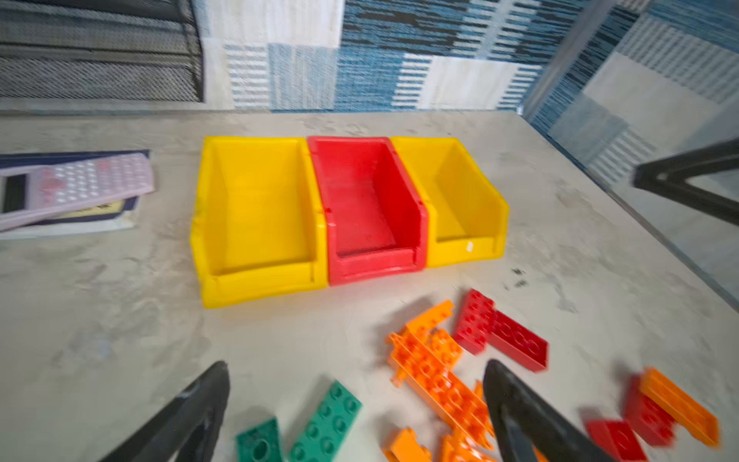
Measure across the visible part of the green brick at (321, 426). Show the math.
Physical size ≈ 3.1 cm
Opposite edges: (310, 419), (343, 440)
Apparent size = √((343 - 310)² + (440 - 419)²) = 39 px
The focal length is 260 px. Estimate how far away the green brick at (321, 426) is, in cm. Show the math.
Distance = focal length · physical size / apparent size = 260 · 3.1 / 39 = 20.7 cm
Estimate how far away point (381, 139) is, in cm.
36.9
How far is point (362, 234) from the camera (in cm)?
35.8
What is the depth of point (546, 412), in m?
0.069
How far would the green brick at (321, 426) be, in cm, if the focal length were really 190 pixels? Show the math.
Distance = focal length · physical size / apparent size = 190 · 3.1 / 39 = 15.1 cm
